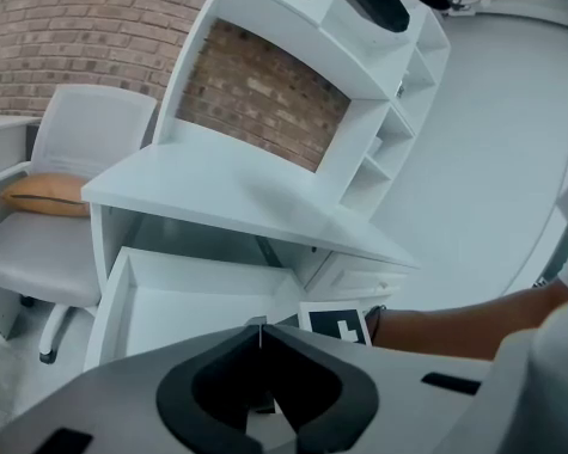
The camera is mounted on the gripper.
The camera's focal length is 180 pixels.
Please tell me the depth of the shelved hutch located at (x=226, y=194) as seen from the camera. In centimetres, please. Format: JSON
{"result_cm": 28.1}

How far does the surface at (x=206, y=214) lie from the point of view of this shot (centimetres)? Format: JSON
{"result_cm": 19.6}

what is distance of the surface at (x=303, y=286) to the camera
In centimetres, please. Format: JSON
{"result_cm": 38.7}

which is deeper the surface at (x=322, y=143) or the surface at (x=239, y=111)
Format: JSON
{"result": "surface at (x=322, y=143)"}

